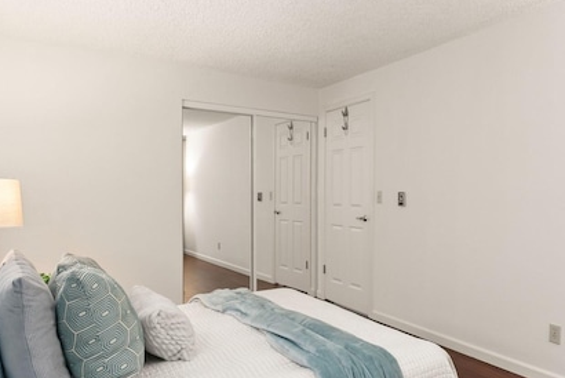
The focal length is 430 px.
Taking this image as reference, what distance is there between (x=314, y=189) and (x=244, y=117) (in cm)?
106

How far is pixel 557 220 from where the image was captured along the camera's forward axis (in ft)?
7.96

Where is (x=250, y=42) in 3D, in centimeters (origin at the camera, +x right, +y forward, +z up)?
(-23, 344, 114)

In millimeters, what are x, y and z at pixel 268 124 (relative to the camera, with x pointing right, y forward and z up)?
(-127, 4616, 674)

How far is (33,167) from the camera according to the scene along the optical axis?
3618 mm

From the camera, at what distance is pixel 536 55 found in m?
2.56

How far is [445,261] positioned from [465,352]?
683mm

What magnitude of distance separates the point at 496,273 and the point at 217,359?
2.05 meters

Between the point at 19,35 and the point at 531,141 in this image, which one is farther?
the point at 19,35

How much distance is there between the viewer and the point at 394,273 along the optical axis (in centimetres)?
370

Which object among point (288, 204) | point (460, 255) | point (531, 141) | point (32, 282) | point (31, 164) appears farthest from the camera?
point (288, 204)

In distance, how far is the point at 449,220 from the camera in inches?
124

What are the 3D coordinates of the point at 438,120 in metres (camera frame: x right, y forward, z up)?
(1.25, 3.28, 0.54)

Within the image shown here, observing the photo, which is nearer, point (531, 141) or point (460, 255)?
point (531, 141)

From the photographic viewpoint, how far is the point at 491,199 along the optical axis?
284 cm

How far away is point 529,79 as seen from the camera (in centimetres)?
260

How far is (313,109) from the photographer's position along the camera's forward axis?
15.7 ft

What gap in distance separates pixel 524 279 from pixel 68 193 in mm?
3489

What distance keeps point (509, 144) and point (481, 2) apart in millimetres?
926

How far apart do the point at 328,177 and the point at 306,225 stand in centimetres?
60

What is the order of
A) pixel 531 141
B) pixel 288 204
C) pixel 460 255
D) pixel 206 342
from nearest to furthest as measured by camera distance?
1. pixel 206 342
2. pixel 531 141
3. pixel 460 255
4. pixel 288 204

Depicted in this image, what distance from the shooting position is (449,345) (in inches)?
123

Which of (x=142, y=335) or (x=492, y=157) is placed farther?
(x=492, y=157)
